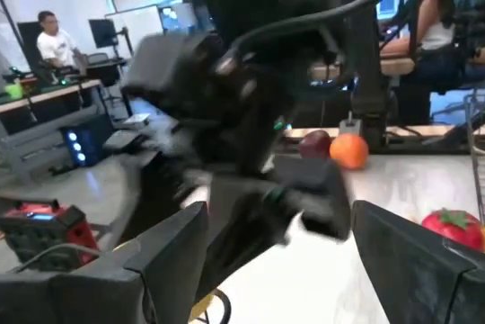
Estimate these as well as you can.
Would you say the claw sits to the left of the round red toy fruit at <454, 224>? Return JSON.
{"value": true}
Quick one: down or up in the image to get the gripper clear of the round red toy fruit at <454, 224>? Return JSON.
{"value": "up"}
